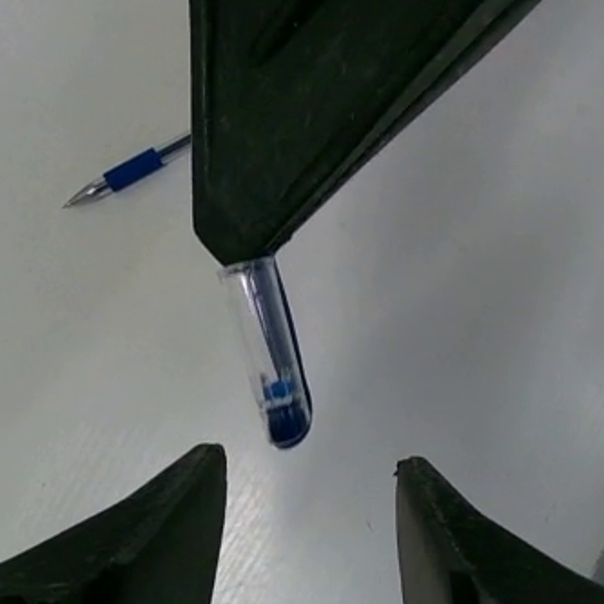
**Question:** Relative to where the hand is now, is the pen at (127, 173) left or right?
**Answer:** Left

**Question:** how far forward along the gripper's axis is the pen at (127, 173) relative to the finger tips
Spell it out.
**Answer:** Twenty-three centimetres

